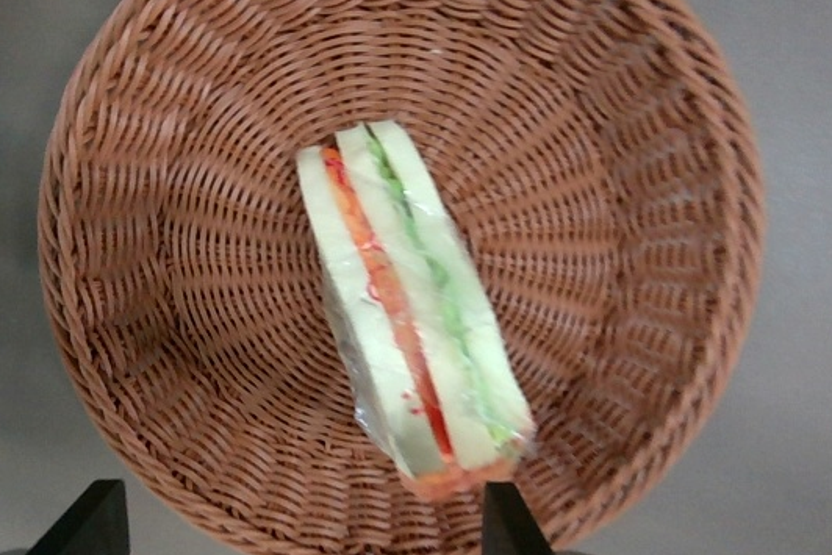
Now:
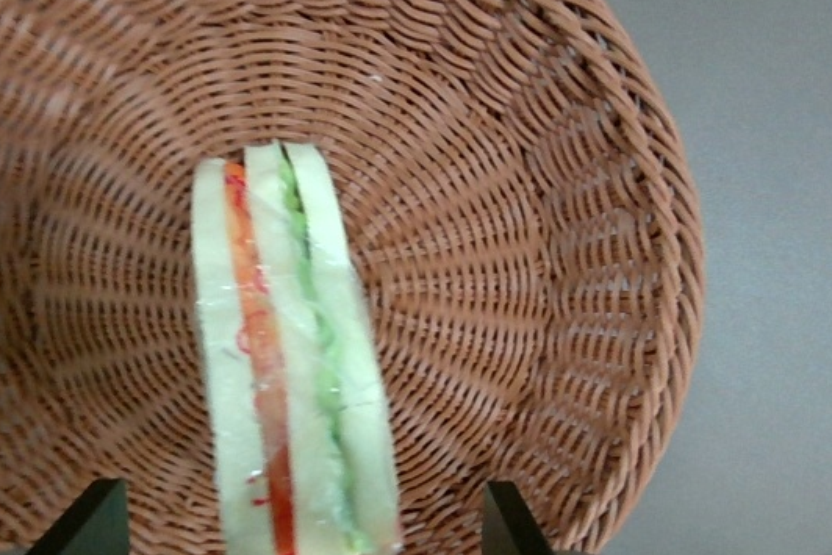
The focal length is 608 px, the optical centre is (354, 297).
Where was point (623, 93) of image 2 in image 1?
[663, 24]
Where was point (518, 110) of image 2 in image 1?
[567, 56]
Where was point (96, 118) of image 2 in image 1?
[201, 130]
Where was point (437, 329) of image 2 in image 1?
[522, 263]
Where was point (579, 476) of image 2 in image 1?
[670, 370]
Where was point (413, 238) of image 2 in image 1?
[490, 186]
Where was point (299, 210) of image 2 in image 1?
[393, 177]
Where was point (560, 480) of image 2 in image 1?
[653, 377]
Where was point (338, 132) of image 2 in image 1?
[410, 105]
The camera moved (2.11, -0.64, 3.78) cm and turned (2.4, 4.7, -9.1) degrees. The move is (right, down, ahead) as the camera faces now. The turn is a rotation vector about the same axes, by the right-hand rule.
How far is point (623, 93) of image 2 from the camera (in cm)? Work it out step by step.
Same point in image 1: (663, 24)
Lens distortion: small
Corrected for the turn = (663, 24) rotated by (-2.4, -4.7, 9.1) degrees = (633, 109)
Shift in y = 109 - 93 = 16 px
Pixels from centre = 109 - 297 = -188 px
Depth = (focal length * move down - pixels from centre * move ahead) / shift = (608 * (-0.64) - (-188) * 3.78) / 16 = (-389.12 - (-710.64)) / 16 = 321.52 / 16 = 20.1 cm
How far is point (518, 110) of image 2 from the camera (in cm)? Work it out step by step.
Same point in image 1: (567, 56)
Lens distortion: small
Corrected for the turn = (567, 56) rotated by (-2.4, -4.7, 9.1) degrees = (542, 122)
Shift in x = 542 - 518 = 24 px
Pixels from centre = 542 - 354 = 188 px
Depth = (focal length * move right - pixels from centre * move ahead) / shift = (608 * 2.11 - 188 * 3.78) / 24 = (1282.88 - 710.64) / 24 = 572.24 / 24 = 23.8 cm
